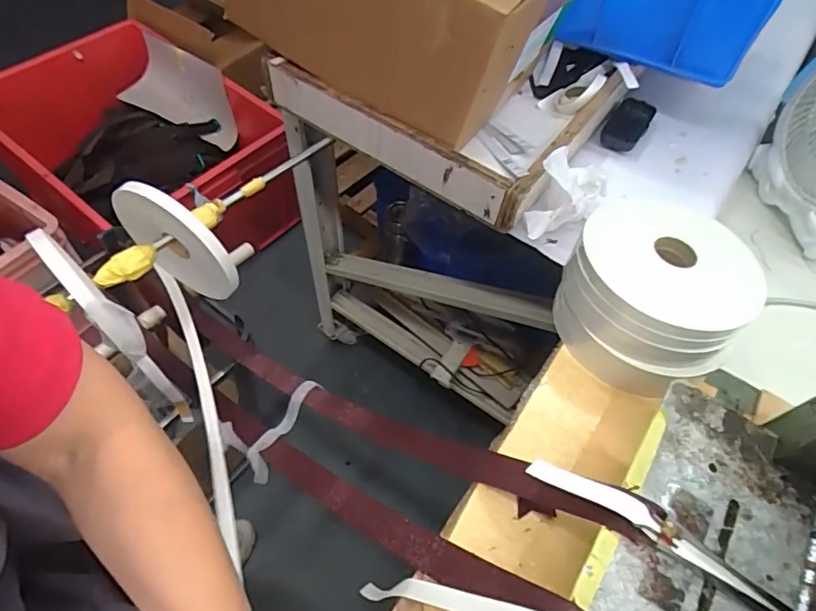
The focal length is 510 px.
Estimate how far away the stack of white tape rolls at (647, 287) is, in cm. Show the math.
Edges: (554, 297), (766, 297)
Real span ≈ 20.6 cm
Span in the image = 766 - 554 = 212 px
Distance from the camera = focal length × real span / span in the image = 510 × 20.6 / 212 = 49.6 cm
